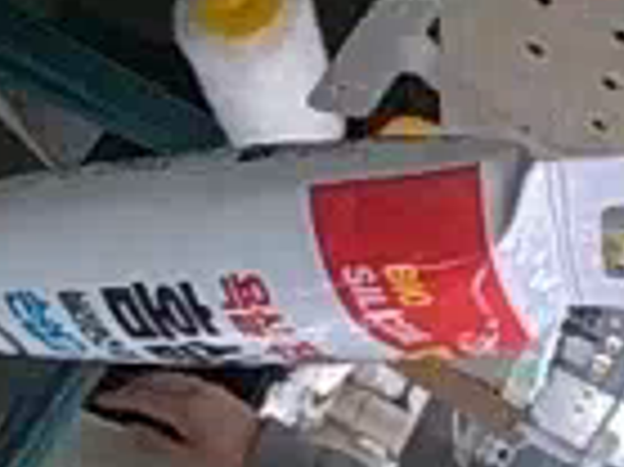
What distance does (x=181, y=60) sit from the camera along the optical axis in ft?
2.064

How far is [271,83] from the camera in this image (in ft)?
1.037

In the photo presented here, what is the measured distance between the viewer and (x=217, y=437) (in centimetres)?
90.2

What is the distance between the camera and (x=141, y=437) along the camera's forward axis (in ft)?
3.129

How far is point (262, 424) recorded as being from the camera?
92.4 centimetres

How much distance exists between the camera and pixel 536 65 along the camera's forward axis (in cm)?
35.0

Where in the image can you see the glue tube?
(249,262)

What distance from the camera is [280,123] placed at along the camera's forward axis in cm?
33.8

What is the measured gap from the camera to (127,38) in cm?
61.5
